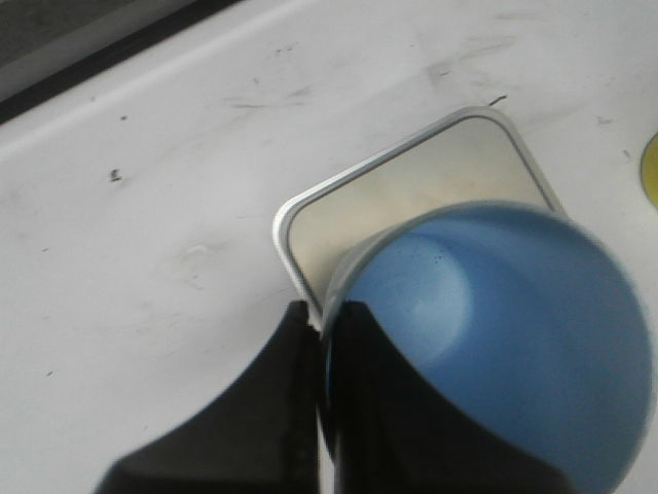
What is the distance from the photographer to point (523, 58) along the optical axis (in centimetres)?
31.8

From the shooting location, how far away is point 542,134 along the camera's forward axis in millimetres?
312

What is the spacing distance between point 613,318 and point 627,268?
0.522ft

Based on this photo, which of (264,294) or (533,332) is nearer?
(533,332)

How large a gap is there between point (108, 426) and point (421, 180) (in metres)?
0.222

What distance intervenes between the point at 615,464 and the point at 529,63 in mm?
246

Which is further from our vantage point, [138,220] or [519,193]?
[138,220]

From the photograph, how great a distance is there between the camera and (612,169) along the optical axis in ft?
1.019

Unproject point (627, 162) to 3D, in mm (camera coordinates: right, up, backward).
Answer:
(182, 38, -312)

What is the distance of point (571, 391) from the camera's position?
0.164 meters

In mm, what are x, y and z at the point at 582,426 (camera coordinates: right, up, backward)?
(78, -62, -156)

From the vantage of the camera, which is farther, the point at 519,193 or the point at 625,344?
the point at 519,193

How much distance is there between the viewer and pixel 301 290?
26.8 centimetres

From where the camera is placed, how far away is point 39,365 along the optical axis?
0.290 metres

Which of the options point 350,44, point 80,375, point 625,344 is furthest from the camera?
point 350,44

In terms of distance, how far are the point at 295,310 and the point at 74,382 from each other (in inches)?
9.01

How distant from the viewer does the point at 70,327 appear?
293 mm

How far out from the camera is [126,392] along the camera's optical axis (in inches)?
11.41

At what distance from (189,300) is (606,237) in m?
0.251

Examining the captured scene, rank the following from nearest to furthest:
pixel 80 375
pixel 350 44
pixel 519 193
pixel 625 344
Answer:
pixel 625 344 < pixel 519 193 < pixel 80 375 < pixel 350 44

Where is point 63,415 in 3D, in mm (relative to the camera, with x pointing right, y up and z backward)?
(-151, -108, -288)

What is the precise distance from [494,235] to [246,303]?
16.2cm

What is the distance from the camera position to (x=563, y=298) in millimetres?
176
